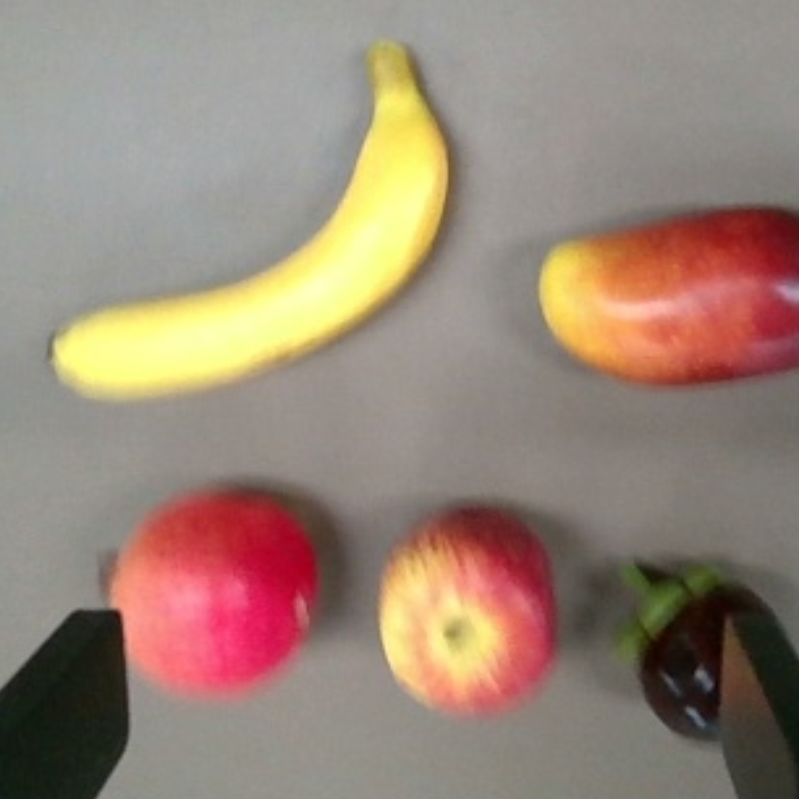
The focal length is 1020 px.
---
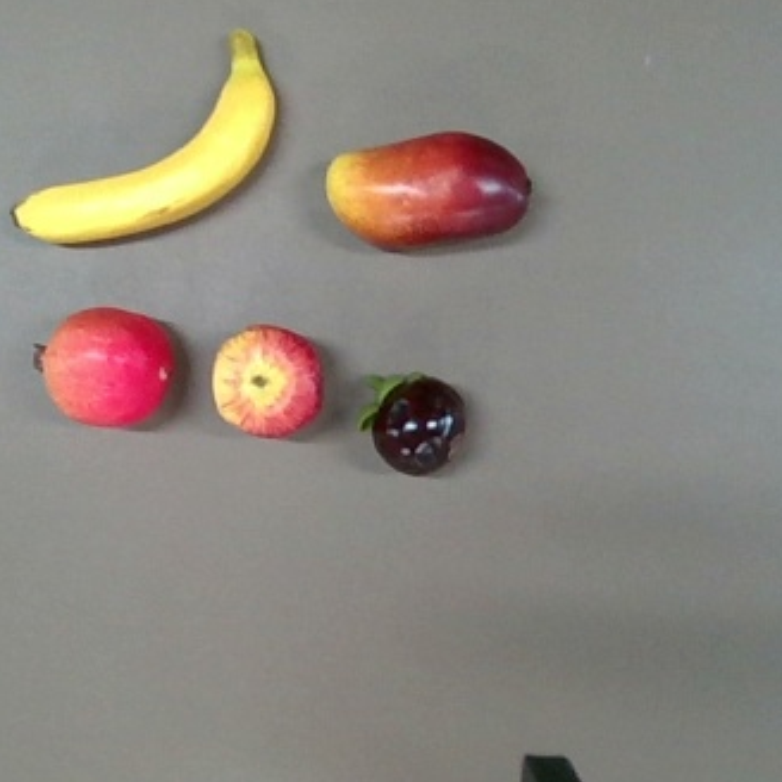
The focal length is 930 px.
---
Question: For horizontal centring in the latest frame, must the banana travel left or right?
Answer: right

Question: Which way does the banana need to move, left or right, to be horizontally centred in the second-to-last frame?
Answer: right

